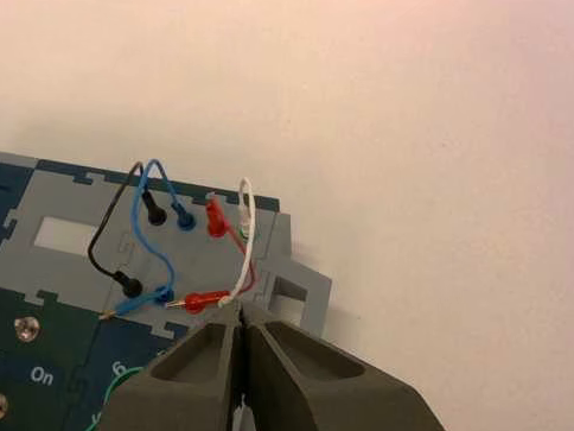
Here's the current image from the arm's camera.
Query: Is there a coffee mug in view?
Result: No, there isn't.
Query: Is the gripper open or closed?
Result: Closed, or very nearly.
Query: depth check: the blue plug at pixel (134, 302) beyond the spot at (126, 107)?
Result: No.
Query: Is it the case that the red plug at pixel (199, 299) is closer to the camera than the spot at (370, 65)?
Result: Yes.
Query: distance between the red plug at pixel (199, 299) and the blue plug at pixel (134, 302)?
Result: 4.3 cm.
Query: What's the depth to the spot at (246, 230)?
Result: 34.5 cm.
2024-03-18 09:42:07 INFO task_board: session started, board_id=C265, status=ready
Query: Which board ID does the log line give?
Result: The log line gives the board ID as C265.
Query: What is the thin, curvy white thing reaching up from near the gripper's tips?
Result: A white wire.
